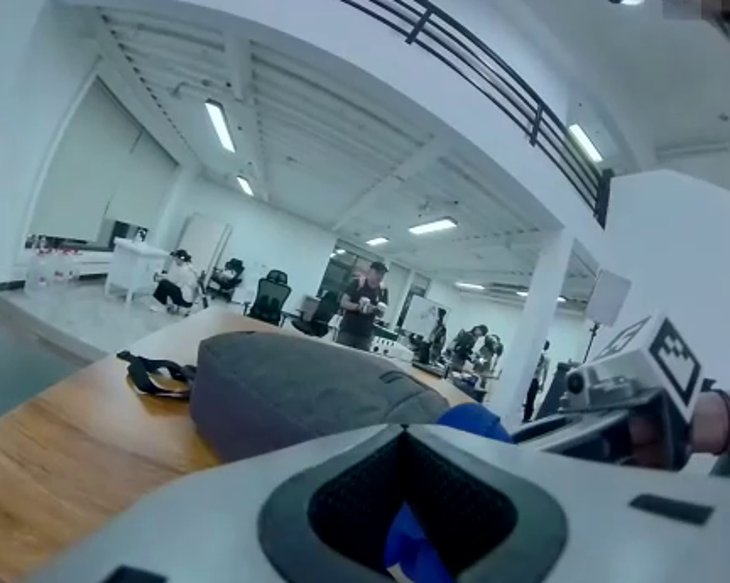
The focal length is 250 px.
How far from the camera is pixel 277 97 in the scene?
236.0 cm

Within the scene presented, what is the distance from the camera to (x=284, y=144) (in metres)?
3.438

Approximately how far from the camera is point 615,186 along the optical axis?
246.5 centimetres

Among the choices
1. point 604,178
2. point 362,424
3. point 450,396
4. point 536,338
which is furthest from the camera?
point 604,178

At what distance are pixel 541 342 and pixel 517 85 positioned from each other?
9.397 ft

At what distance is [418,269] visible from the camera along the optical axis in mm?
5104

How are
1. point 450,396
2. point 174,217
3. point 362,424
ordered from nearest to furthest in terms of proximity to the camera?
1. point 362,424
2. point 450,396
3. point 174,217

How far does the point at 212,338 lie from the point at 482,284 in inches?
193.37

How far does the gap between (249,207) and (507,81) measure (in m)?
5.179

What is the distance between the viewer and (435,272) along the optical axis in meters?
5.251

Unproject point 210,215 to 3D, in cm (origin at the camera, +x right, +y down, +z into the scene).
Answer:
(-341.6, -165.8, 519.7)

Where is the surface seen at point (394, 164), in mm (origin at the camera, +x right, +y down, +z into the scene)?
(338, -1578, 2973)

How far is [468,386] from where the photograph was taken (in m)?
2.142

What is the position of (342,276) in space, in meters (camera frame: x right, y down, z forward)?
(-0.479, -0.318, 5.345)

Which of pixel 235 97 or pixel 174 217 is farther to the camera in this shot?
pixel 174 217

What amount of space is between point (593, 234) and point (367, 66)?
3.091 m

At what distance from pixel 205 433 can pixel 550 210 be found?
9.495 ft

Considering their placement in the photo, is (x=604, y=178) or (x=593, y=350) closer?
(x=593, y=350)

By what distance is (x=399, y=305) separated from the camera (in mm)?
5264

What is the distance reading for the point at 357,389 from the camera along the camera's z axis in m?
0.258

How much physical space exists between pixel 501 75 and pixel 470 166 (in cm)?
108.6

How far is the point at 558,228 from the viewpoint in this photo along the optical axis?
2281 millimetres
